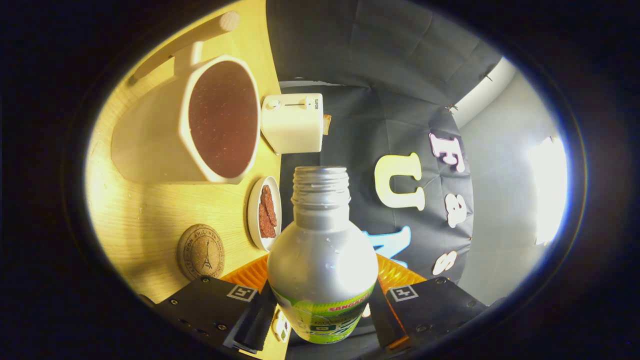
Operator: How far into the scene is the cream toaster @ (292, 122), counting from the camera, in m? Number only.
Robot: 0.333
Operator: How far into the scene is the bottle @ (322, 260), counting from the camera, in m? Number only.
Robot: 0.069
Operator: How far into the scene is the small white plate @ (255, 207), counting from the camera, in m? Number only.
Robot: 0.267
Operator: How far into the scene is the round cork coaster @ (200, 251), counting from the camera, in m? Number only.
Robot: 0.130
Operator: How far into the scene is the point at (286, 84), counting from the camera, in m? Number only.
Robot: 0.787
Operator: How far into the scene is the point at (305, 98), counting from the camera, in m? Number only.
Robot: 0.332
